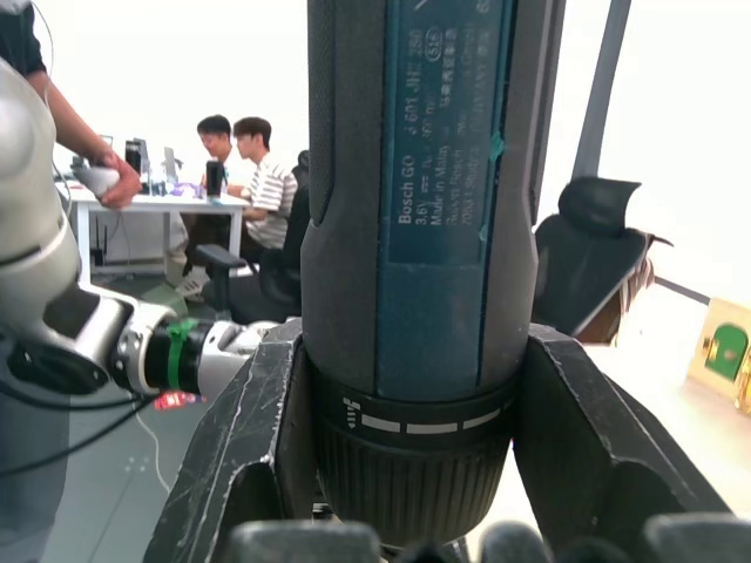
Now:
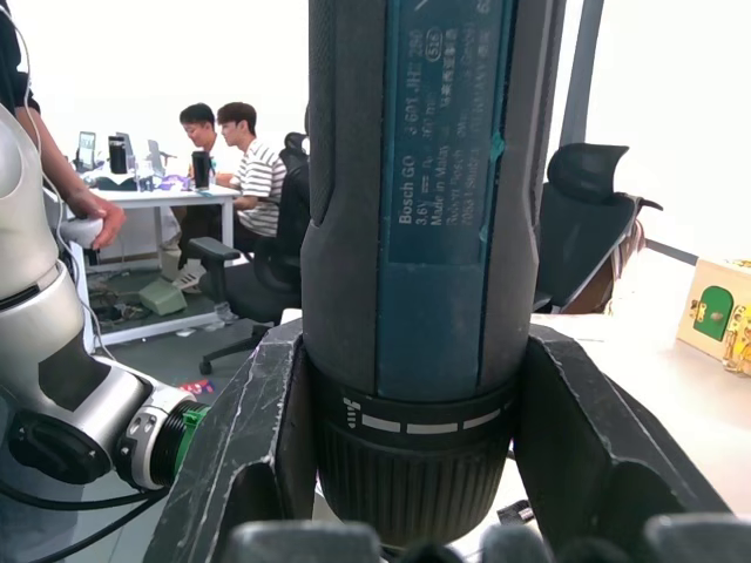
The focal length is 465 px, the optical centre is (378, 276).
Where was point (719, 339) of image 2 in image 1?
[732, 380]
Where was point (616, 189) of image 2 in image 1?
[627, 225]
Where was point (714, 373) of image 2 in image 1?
[725, 415]
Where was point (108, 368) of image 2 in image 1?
moved
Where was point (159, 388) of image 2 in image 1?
moved
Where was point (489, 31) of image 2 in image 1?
on the gripper
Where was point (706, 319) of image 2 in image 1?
[719, 358]
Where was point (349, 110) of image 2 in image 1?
on the gripper
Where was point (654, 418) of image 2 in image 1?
on the gripper
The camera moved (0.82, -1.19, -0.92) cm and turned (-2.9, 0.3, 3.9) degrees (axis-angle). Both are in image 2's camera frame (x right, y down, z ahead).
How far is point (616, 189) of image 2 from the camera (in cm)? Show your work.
Match in image 1: (627, 225)
Lens distortion: small
Corrected for the turn = (627, 225) rotated by (2.9, -0.3, -3.9) degrees = (621, 184)
Shift in x = 621 − 616 = 5 px, too small to triangulate
Depth by eye ≈ 118.4 cm
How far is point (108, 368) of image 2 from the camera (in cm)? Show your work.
Match in image 1: it moved, so can't triangulate
Depth by eye ≈ 31.5 cm
